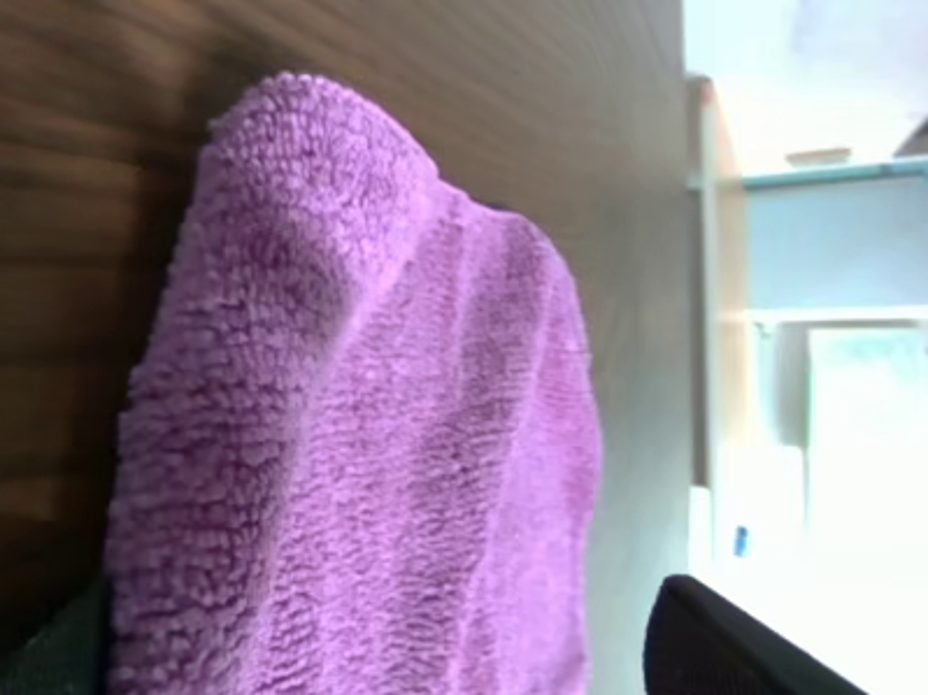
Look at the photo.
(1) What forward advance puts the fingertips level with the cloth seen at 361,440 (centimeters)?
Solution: 6.1cm.
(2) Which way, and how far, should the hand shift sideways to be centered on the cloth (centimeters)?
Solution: 0.2cm left to line up with the cloth.
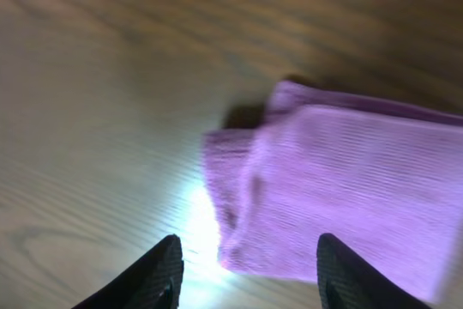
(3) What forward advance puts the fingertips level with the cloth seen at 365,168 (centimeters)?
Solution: 8.4cm.
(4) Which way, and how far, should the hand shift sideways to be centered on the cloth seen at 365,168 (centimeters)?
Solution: 7.5cm right to line up with the cloth seen at 365,168.
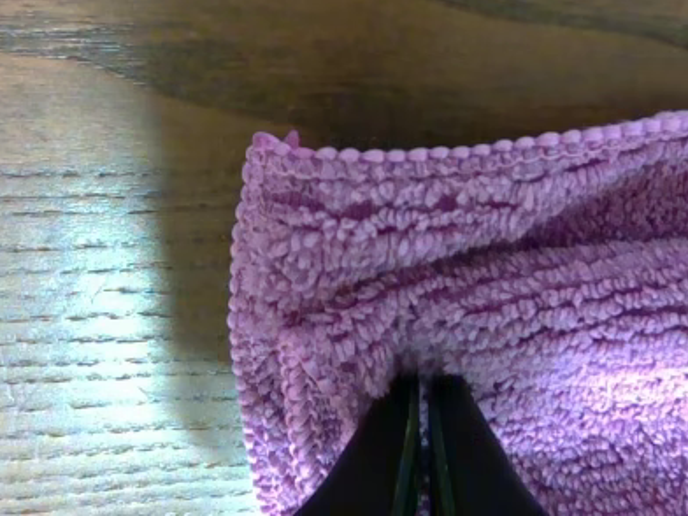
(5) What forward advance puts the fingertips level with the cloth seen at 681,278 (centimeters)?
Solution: 0.5cm.
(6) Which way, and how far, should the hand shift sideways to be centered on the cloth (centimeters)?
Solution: 4.3cm right to line up with the cloth.
